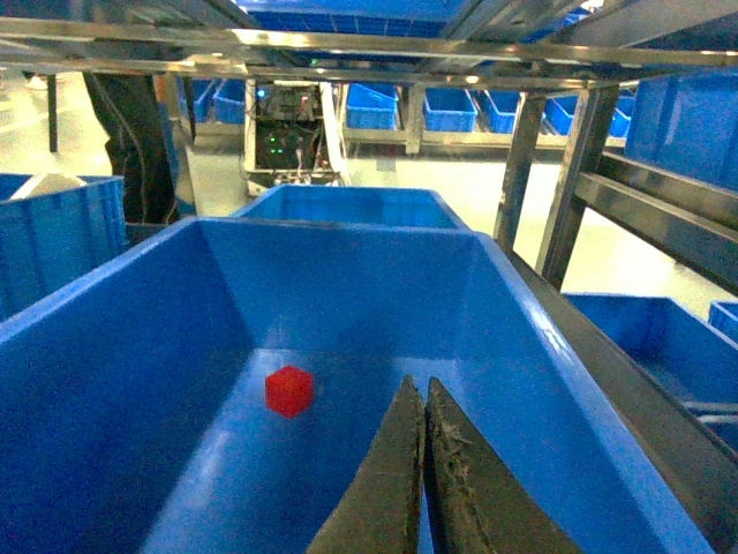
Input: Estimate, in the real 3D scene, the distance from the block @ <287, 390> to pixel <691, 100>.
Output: 79.5 centimetres.
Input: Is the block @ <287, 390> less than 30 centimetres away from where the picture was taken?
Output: No.
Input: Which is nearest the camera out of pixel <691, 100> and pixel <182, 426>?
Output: Pixel <182, 426>.
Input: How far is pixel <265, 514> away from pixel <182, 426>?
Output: 14.1 centimetres.
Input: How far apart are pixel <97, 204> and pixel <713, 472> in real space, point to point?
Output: 100.2 centimetres.
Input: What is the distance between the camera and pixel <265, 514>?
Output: 37.0 centimetres.
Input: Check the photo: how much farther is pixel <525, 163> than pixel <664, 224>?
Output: 29.4 centimetres.
